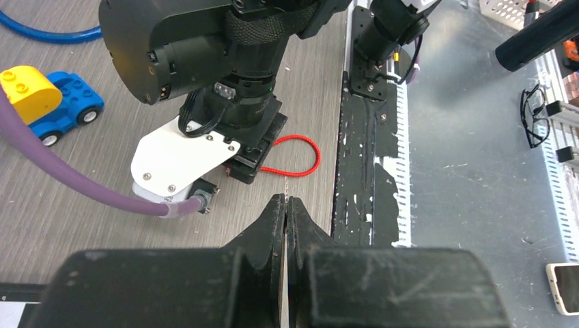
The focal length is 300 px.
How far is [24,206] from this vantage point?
30.9cm

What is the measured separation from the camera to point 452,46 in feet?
2.059

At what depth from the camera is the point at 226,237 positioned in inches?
14.29

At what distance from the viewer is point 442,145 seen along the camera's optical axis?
0.523 meters

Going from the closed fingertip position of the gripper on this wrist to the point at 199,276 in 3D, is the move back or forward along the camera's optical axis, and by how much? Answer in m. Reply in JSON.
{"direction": "back", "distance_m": 0.117}

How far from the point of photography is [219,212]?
37.0 cm

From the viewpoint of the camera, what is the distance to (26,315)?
0.268 meters

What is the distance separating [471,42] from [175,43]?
0.718 metres

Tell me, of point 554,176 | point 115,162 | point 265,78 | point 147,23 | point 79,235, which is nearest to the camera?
point 147,23

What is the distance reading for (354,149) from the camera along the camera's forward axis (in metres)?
0.464

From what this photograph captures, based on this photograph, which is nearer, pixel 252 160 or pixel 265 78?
pixel 265 78

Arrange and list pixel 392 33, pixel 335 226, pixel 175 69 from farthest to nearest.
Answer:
pixel 392 33 → pixel 335 226 → pixel 175 69

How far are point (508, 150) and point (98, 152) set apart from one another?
69.4cm

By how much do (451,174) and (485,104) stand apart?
206 millimetres

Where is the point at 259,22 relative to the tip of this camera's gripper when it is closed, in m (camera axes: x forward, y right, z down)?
(0.021, -0.014, -0.100)

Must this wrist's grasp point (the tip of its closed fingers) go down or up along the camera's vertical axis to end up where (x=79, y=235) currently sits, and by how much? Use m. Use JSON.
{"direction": "down", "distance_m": 0.058}

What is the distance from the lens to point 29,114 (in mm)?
293

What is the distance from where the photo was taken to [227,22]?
0.540ft

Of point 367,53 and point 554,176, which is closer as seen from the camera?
point 367,53

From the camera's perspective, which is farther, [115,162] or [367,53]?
[367,53]

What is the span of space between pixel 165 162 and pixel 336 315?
0.218m

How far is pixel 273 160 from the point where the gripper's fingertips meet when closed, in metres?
0.267

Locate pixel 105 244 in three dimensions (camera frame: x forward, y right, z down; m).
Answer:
(0.321, -0.202, 0.087)

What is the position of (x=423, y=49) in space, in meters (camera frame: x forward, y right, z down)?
(0.596, 0.273, -0.234)

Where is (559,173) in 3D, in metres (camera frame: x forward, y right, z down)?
(0.600, 0.554, 0.017)

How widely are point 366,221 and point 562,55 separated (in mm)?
770

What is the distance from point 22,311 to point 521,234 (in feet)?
2.283
